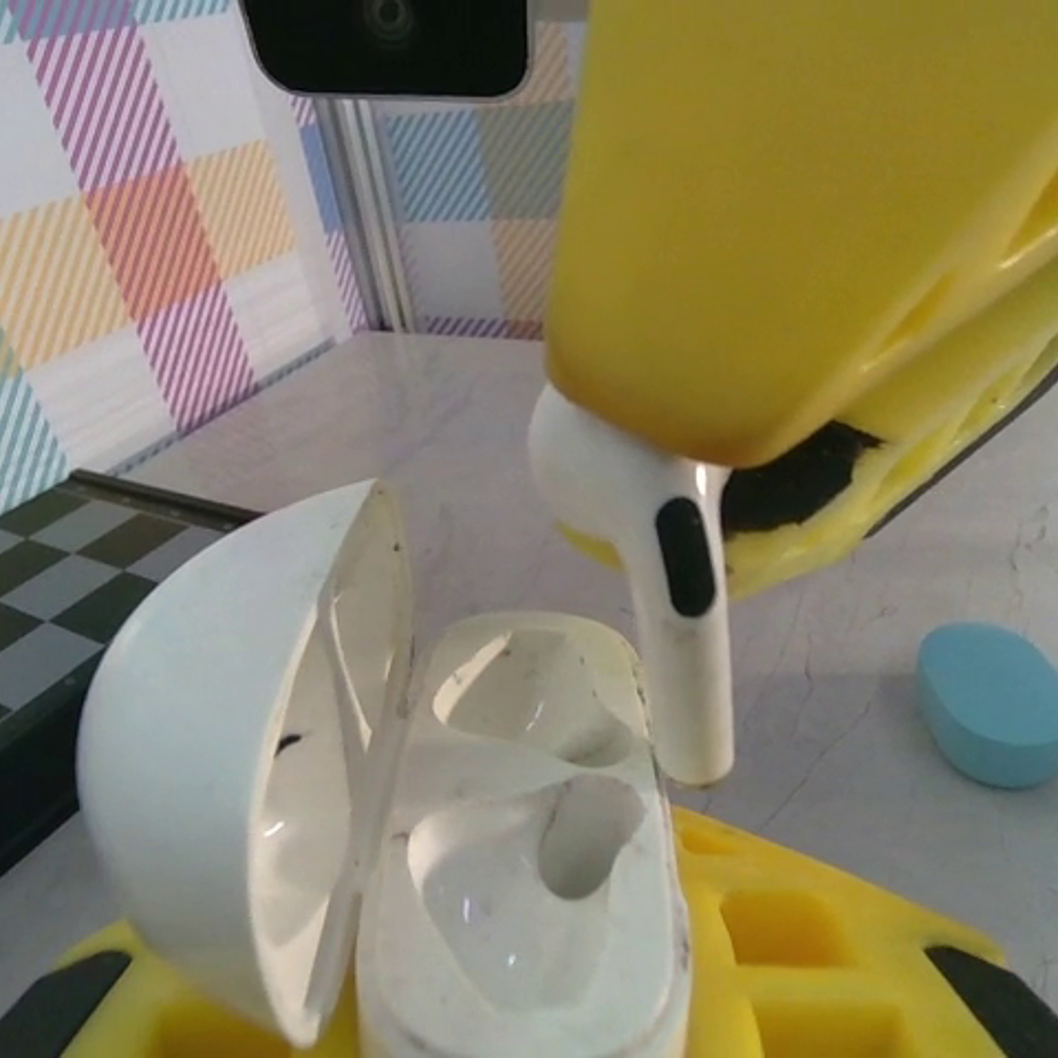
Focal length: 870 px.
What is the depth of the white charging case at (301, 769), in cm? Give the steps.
Actual span ≈ 3.9 cm
Opposite edges: (78, 769), (653, 769)
Apparent span = 653 − 78 = 575 px
Depth = focal length × actual span / apparent span = 870 × 3.9 / 575 = 5.9 cm
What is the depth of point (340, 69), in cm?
12.7
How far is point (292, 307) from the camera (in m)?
0.739
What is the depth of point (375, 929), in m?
0.054
